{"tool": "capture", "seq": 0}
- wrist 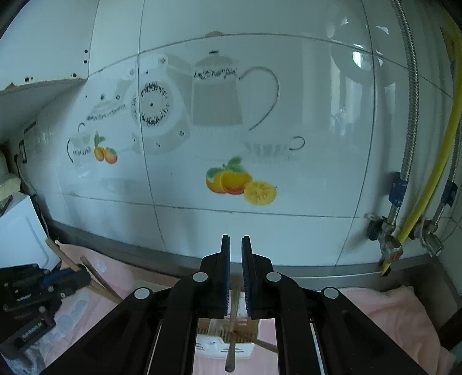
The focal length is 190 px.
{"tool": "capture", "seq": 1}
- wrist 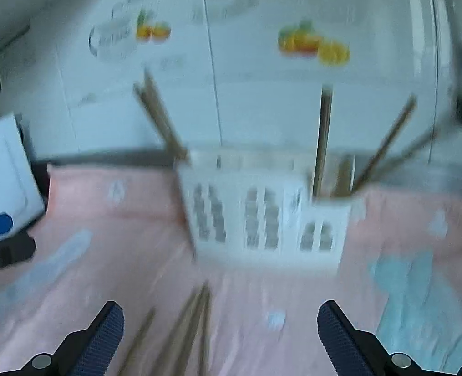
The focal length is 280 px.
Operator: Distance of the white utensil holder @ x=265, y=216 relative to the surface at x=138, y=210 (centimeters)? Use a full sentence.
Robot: Going straight from the surface at x=138, y=210 to the white utensil holder @ x=265, y=216 covers 28.5 cm.
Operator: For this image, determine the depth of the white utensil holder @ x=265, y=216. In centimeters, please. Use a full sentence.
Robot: The range from the camera to the white utensil holder @ x=265, y=216 is 29.6 cm.
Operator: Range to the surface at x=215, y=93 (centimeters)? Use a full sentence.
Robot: Seen from the camera, the surface at x=215, y=93 lies at a depth of 41.6 cm.
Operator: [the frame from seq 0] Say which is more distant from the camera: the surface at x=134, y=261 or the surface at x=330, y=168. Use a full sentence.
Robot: Ranking the surface at x=134, y=261 and the surface at x=330, y=168 by depth, the farther comes out as the surface at x=134, y=261.
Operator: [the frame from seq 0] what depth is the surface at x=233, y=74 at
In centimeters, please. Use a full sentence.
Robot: Along the camera's viewing axis, the surface at x=233, y=74 is 20.1 cm out.
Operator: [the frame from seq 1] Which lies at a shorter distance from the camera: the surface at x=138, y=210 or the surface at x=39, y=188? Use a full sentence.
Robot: Of the surface at x=138, y=210 and the surface at x=39, y=188, the one in front from the camera's view is the surface at x=138, y=210.
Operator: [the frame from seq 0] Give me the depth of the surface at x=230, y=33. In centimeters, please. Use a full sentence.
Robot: From the lens, the surface at x=230, y=33 is about 17.7 cm away.
